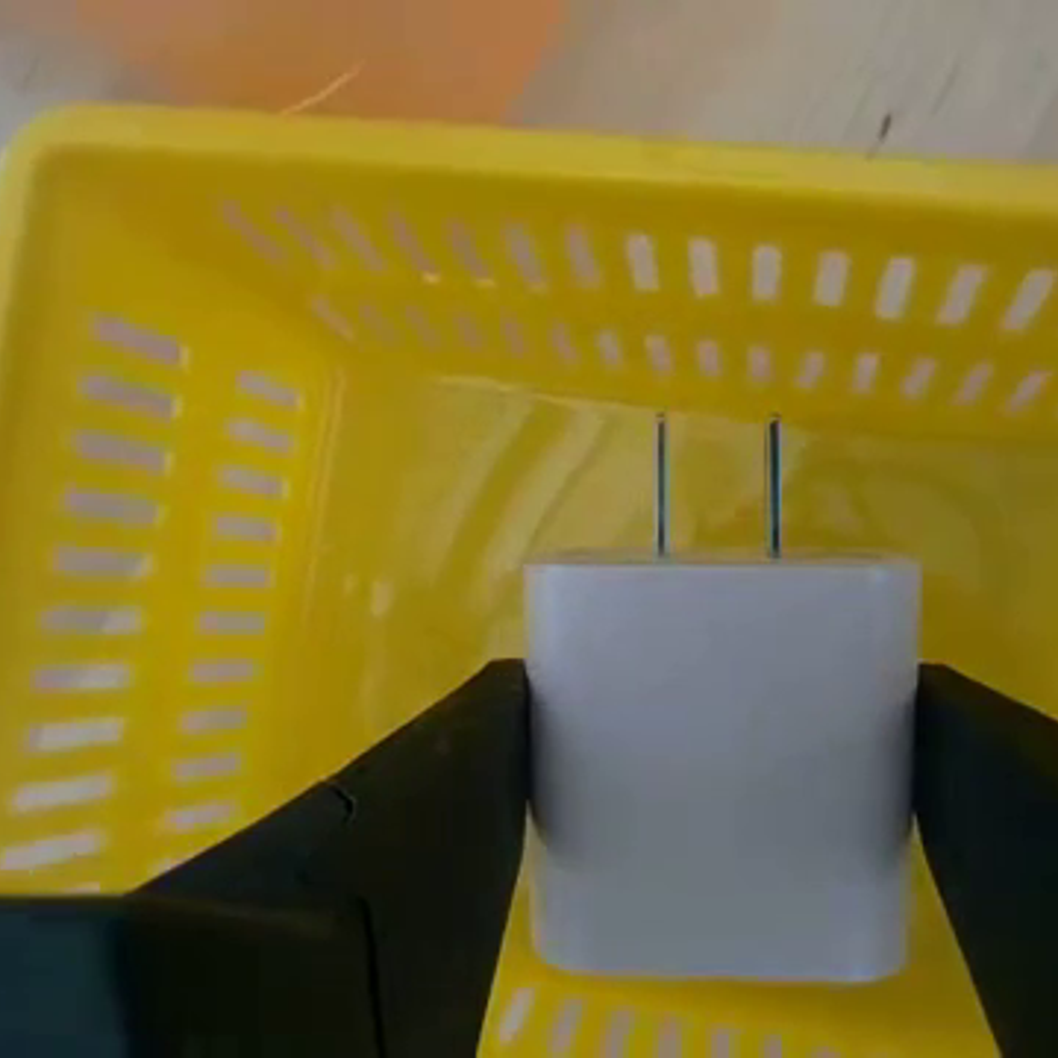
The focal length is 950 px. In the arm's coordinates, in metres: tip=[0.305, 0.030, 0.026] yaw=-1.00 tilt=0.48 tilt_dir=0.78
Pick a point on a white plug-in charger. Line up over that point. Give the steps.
White plug-in charger: at (724, 756)
Where the gripper would land: (690, 704)
Gap right in the picture ≈ 0.004 m
Gap up in the picture ≈ -0.005 m
Picture right, in the arm's axes = (cos(yaw), sin(yaw)) = (cos(-1.00), sin(-1.00)) = (0.540, -0.841)
Picture up, in the arm's axes = (-sin(yaw), cos(yaw)) = (0.841, 0.540)
Move = gap right * picture right + gap up * picture up = 0.004 * (0.540, -0.841) + (-0.005) * (0.841, 0.540) = (-0.002, -0.006) m
Target = tip + move = (0.305, 0.030) + (-0.002, -0.006) = (0.303, 0.024) m
Length of the move = sqrt((-0.002)^2 + (-0.006)^2) = 0.006 m
Lined up to begin with (within 0.02 m)? 0.006 < 0.02, so yes
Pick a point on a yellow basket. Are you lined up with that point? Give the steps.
Yellow basket: at (186, 615)
Where the gripper would land: (690, 704)
Gap right in the picture ≈ -0.070 m
Gap up in the picture ≈ 0.012 m
Picture right, in the arm's axes = (cos(yaw), sin(yaw)) = (cos(-1.00), sin(-1.00)) = (0.540, -0.841)
Picture up, in the arm's axes = (-sin(yaw), cos(yaw)) = (0.841, 0.540)
Move = gap right * picture right + gap up * picture up = -0.070 * (0.540, -0.841) + 0.012 * (0.841, 0.540) = (-0.028, 0.065) m
Target = tip + move = (0.305, 0.030) + (-0.028, 0.065) = (0.277, 0.095) m
Length of the move = sqrt((-0.028)^2 + 0.065^2) = 0.071 m
Lined up (within 0.02 m)? 0.071 >= 0.02, so no
